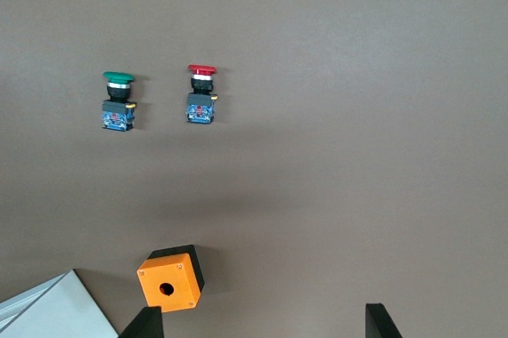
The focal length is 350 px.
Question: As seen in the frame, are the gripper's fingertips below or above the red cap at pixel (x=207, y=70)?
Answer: below

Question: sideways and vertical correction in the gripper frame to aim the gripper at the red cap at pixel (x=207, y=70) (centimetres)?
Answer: 9.3 cm to the left; 17.8 cm up

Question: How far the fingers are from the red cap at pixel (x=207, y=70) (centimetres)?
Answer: 37.9 cm

